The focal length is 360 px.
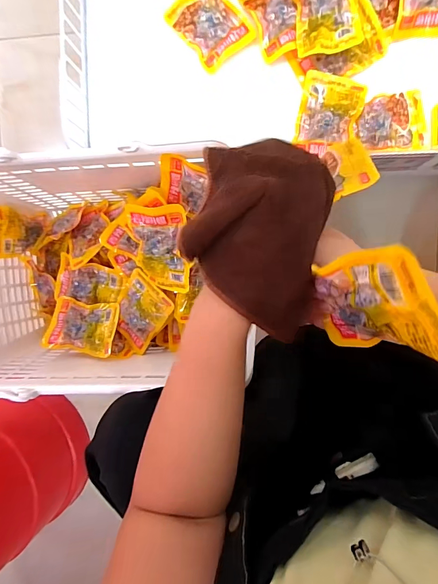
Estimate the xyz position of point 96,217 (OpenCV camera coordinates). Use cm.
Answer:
(-19.6, -11.9, 57.7)

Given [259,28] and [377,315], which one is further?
[259,28]

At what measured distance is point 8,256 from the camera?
58.3 cm

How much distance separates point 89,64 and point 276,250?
0.483 meters

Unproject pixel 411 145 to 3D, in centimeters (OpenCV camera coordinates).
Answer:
(26.2, -19.9, 48.9)

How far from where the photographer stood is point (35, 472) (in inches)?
24.57

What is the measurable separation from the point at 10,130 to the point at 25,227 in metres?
0.205

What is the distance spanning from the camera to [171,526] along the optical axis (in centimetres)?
27.2

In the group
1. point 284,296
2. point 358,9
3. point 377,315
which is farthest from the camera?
point 358,9

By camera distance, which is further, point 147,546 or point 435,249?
point 435,249

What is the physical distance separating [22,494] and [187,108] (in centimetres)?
63.5

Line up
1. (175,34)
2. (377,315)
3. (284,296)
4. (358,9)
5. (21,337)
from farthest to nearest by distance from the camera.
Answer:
(21,337), (175,34), (358,9), (284,296), (377,315)

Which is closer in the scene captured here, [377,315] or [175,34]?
[377,315]

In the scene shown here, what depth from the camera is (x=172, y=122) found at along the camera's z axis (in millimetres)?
533

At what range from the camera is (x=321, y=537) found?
0.222 m

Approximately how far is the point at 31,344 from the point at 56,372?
0.109 m

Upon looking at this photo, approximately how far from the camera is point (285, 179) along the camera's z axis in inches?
8.81

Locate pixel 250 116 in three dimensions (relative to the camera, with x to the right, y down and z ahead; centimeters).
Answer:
(4.6, -25.3, 52.0)

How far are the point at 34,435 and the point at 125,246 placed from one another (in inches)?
15.09

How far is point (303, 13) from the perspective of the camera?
467 millimetres

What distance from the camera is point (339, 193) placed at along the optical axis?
0.229 metres

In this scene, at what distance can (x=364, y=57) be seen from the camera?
0.484 m

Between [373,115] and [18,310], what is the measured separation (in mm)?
620
